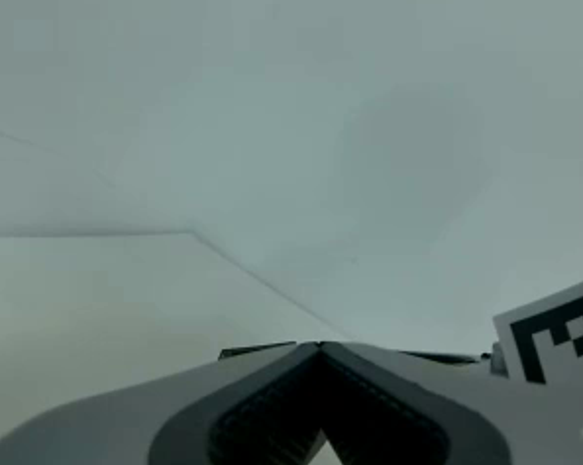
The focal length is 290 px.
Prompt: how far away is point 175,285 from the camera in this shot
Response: ~52.4 centimeters.

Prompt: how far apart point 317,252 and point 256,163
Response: ~26.1 centimeters.

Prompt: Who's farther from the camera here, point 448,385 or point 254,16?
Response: Point 254,16.

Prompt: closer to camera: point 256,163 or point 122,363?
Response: Point 122,363.

